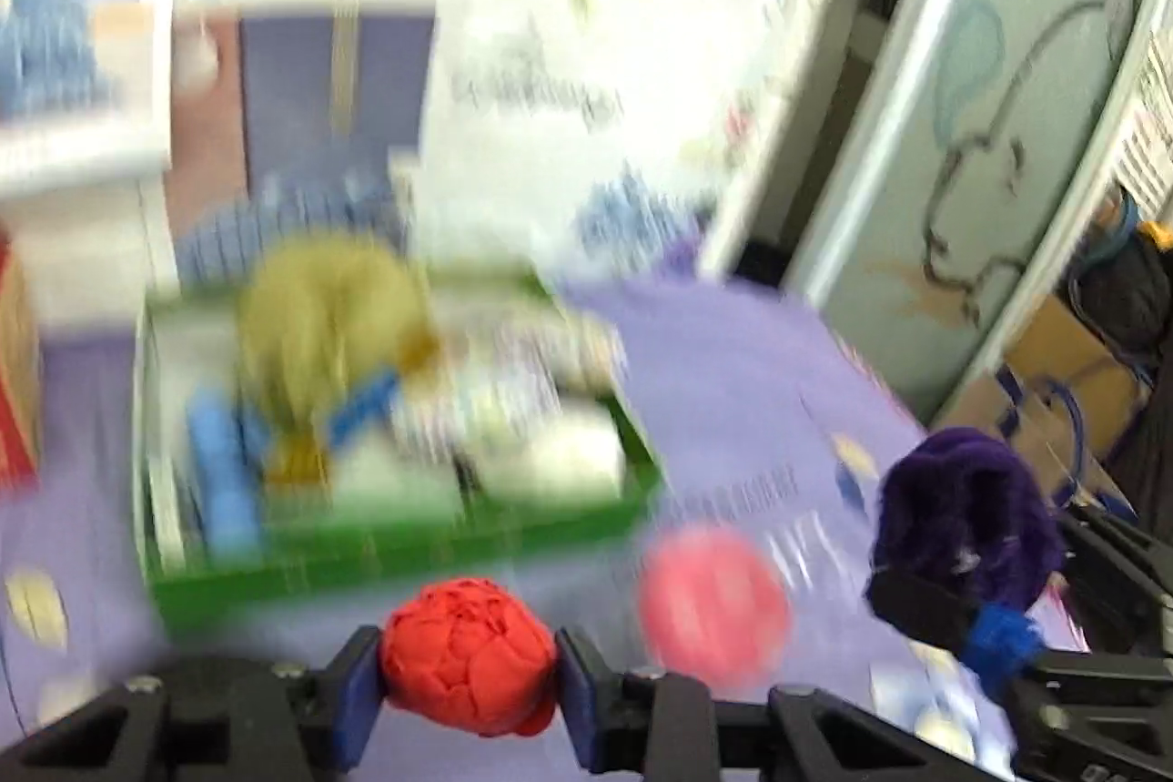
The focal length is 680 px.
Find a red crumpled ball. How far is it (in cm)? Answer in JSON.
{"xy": [467, 655], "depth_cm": 12.3}
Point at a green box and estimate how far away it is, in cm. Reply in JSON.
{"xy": [399, 544], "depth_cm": 32.6}
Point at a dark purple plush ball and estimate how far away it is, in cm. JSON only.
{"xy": [965, 509], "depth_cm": 15.5}
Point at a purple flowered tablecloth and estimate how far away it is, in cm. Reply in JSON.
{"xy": [727, 380], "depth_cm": 54.5}
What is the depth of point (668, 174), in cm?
52.1
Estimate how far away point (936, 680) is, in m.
0.371
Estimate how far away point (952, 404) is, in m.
1.150
